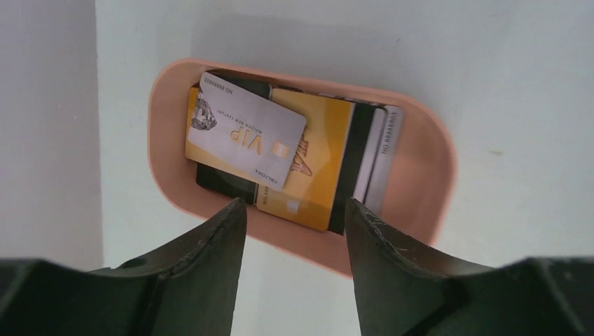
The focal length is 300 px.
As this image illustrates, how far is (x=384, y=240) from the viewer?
9.1 cm

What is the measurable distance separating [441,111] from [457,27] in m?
0.04

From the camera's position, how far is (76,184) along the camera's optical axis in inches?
13.29

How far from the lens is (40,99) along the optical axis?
0.29 metres

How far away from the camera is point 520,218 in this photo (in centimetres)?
16.2

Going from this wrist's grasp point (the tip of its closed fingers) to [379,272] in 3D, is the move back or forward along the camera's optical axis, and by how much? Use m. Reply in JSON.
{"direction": "back", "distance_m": 0.065}

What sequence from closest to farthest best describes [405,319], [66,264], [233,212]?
[405,319] < [233,212] < [66,264]

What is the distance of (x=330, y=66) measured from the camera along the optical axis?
188 millimetres

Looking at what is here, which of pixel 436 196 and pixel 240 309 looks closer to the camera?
pixel 436 196

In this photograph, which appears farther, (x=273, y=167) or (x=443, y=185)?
(x=273, y=167)

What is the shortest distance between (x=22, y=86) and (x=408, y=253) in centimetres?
35.9

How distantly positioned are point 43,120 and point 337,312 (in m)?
0.33

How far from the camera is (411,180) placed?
181mm

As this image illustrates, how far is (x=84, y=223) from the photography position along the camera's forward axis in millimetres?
349

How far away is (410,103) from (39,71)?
1.095 ft

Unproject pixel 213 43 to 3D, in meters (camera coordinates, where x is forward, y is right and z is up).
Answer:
(0.220, -0.062, 0.092)

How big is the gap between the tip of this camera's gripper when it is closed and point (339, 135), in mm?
59

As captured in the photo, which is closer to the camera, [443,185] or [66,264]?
[443,185]

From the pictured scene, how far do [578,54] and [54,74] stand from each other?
402 mm

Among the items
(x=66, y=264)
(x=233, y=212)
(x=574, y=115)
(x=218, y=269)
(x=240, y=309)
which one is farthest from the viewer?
(x=66, y=264)

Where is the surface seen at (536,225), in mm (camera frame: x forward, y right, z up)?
(160, 128, -30)

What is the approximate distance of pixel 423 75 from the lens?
168mm

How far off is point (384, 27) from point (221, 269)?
15.4 cm

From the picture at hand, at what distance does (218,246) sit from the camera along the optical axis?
0.09 meters

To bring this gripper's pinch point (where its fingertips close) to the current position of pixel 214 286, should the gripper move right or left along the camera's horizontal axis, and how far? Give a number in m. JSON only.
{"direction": "left", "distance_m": 0.023}

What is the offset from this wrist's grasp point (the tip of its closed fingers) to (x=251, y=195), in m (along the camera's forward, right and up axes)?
(0.069, -0.033, -0.001)

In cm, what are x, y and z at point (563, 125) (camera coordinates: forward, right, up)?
(14.7, 13.0, 2.1)
